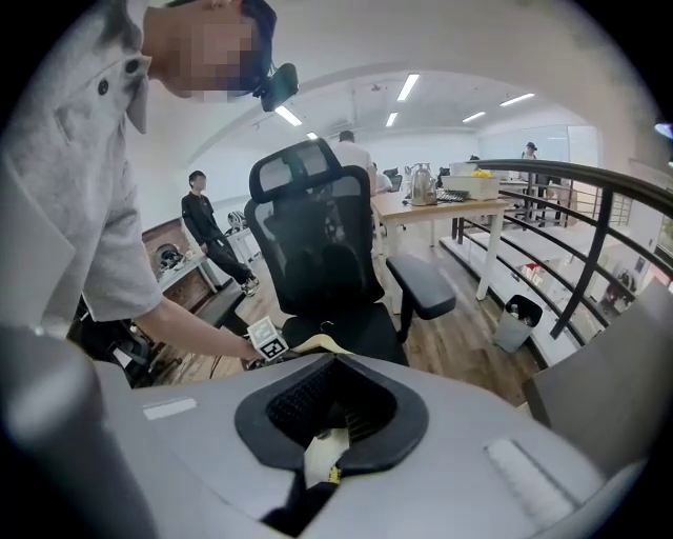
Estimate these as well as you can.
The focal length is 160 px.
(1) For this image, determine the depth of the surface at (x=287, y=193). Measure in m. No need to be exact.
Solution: ~0.54 m
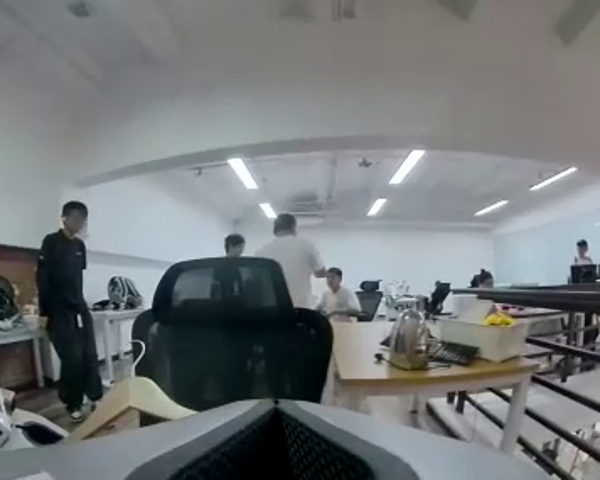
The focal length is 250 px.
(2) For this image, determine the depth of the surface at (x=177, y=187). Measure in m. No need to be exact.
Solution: ~4.42 m
